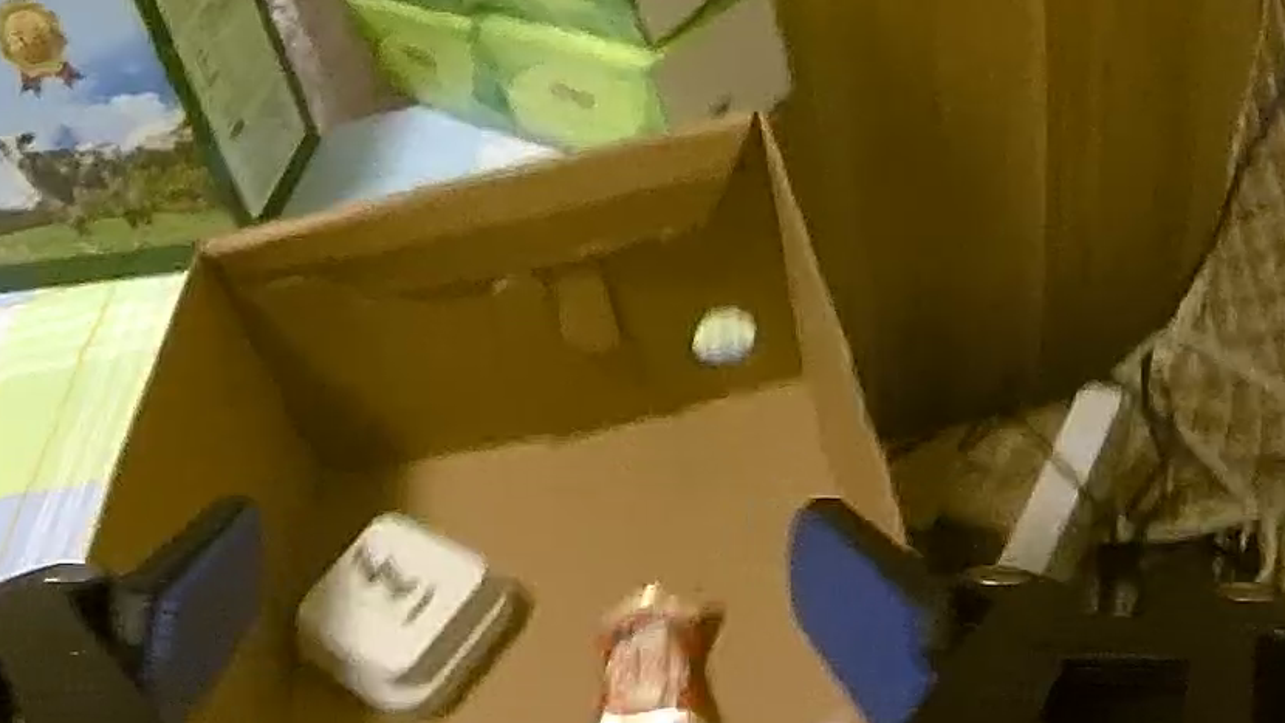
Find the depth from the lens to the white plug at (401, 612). Around 38.2 cm
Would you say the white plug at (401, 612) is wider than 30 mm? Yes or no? Yes
